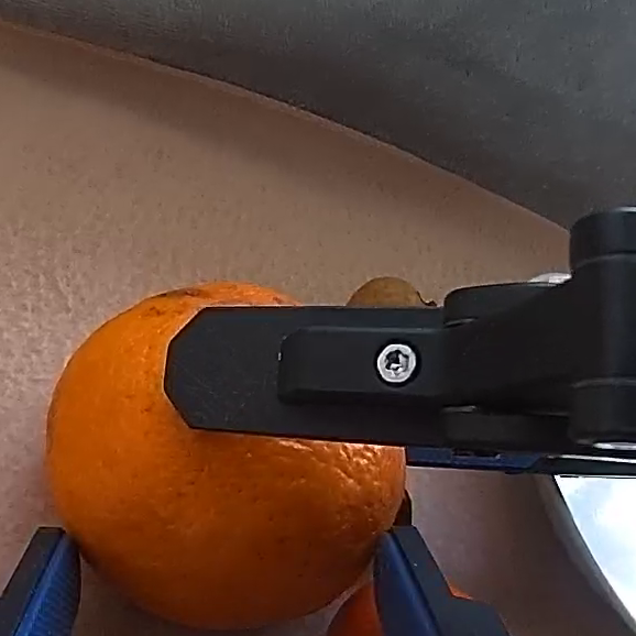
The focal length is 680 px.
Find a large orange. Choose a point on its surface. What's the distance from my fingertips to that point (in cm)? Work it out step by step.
Where the fingertips would meet: pixel (227, 543), depth ≈ 13.1 cm
Large orange: pixel (219, 532), depth ≈ 10.4 cm
Forward = object depth - fingertip depth = 10.4 - 13.1 = -2.7 cm
Right of the fingertips ≈ -0.1 cm
Down from the fingertips ≈ -0.9 cm
Total distance = √(forward² + right² + down²) = √((-2.7)² + (-0.1)² + (-0.9)²) = 2.8 cm
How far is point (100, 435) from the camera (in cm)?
11.0
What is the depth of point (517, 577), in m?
0.19
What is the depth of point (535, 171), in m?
0.28
